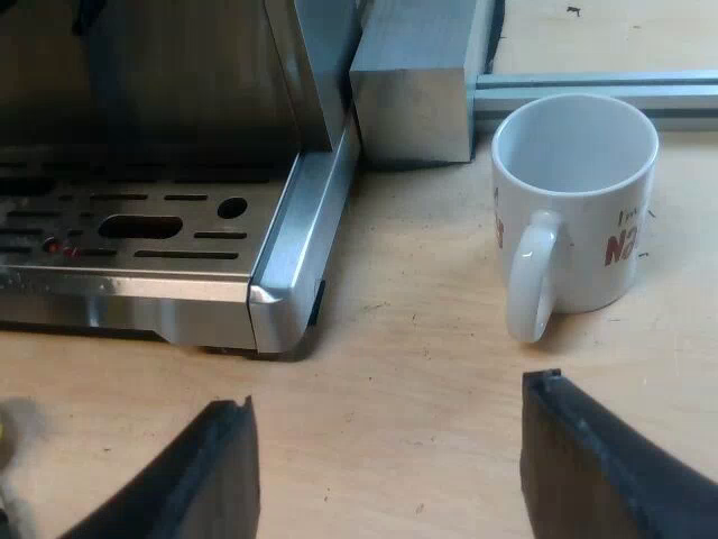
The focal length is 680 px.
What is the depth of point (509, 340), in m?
0.391
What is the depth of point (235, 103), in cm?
43.6
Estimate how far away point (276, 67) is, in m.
0.410
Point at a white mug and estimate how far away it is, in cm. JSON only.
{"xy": [574, 156], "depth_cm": 39.4}
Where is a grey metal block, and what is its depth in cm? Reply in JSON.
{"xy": [420, 56], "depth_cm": 44.9}
